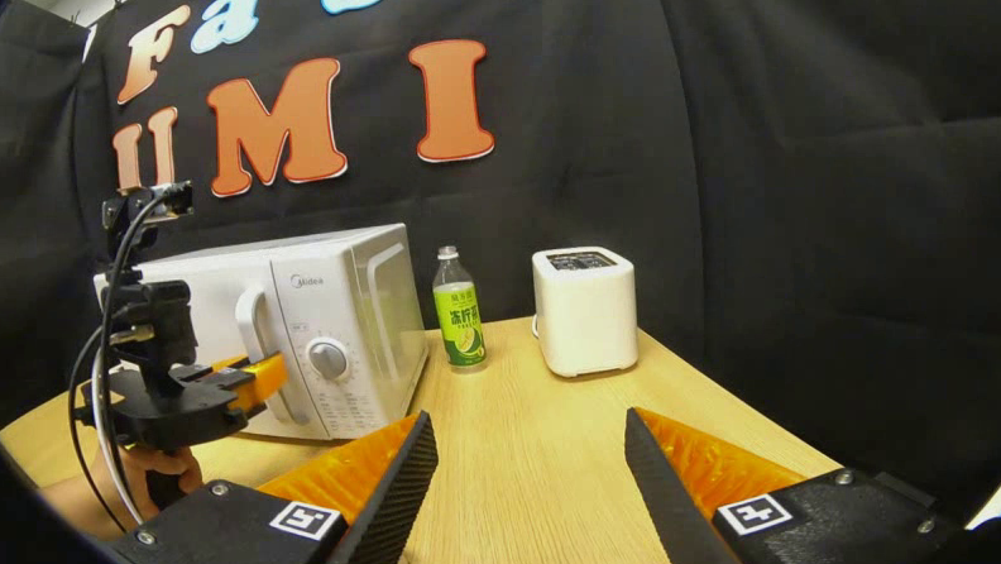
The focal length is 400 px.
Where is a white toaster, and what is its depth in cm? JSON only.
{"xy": [587, 330], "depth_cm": 46.5}
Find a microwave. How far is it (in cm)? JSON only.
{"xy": [305, 299], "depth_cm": 32.2}
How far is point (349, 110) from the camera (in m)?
0.73
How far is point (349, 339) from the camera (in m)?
0.33
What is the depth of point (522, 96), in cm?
77.6
